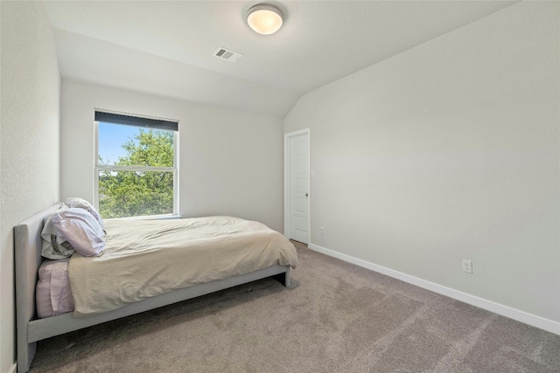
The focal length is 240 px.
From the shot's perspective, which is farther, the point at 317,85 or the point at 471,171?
the point at 317,85

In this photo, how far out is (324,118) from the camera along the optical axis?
3.73 meters

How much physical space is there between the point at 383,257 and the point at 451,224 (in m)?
0.88

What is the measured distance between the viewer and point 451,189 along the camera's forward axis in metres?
2.37

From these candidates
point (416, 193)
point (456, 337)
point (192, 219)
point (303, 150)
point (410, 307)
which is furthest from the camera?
point (303, 150)

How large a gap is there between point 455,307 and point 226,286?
2.12 m

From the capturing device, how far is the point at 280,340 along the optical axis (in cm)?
171

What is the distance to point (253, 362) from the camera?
4.94ft

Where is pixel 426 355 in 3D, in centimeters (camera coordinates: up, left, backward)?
(-112, -96, -156)

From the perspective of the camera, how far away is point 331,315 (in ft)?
6.60

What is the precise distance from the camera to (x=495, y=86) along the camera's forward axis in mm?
2092

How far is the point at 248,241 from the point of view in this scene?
2.32m

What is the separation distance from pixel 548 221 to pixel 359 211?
1.73m

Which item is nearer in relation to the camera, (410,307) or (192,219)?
(410,307)

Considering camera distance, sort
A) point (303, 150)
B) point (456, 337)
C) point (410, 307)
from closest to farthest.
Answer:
point (456, 337) < point (410, 307) < point (303, 150)

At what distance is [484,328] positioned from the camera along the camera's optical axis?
186 centimetres

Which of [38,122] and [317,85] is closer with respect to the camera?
[38,122]

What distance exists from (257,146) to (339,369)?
11.7 ft

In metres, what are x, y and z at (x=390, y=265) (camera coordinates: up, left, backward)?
(-0.96, -1.35, -2.89)

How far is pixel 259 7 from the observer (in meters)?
1.97

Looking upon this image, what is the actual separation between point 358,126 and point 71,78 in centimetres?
361

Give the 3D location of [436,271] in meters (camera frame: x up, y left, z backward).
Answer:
(-0.89, -1.64, -2.49)

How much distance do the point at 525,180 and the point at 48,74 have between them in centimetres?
413
